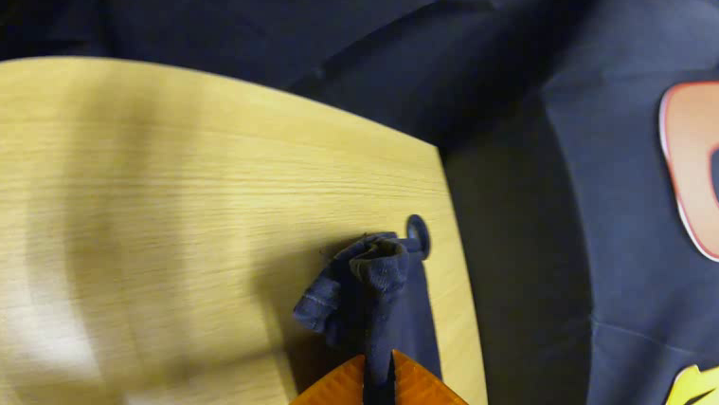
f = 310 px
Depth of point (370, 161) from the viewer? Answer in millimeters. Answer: 309mm
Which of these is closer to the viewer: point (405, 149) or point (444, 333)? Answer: point (444, 333)
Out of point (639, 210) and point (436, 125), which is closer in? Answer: point (639, 210)
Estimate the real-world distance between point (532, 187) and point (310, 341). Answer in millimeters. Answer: 339mm
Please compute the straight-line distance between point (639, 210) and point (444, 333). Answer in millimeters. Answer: 308mm
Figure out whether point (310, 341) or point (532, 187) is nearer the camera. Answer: point (310, 341)
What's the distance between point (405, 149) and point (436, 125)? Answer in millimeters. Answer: 122mm
